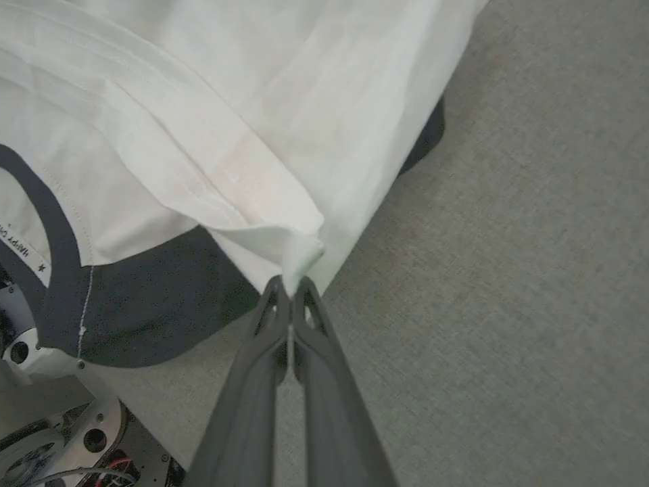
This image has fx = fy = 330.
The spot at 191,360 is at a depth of 0.15 metres.
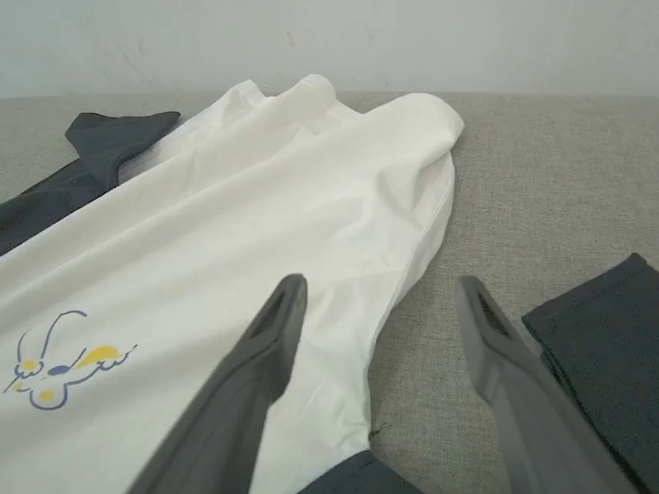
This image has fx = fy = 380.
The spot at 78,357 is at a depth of 0.23 metres.
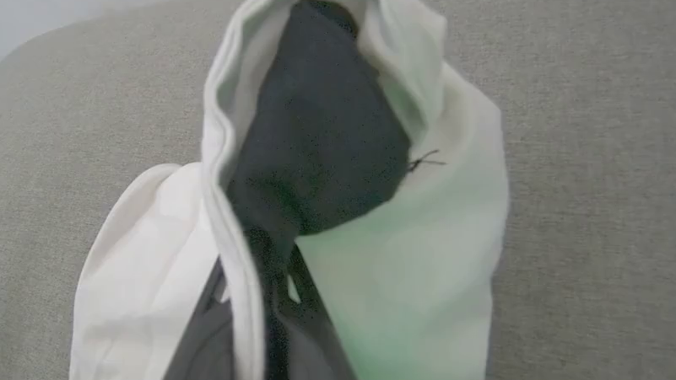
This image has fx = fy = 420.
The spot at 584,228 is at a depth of 0.20 metres.
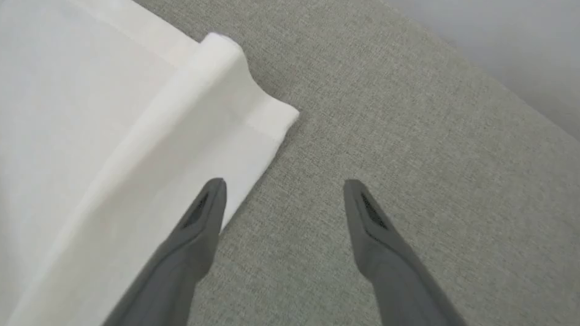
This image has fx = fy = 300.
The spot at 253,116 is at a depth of 0.15 metres.
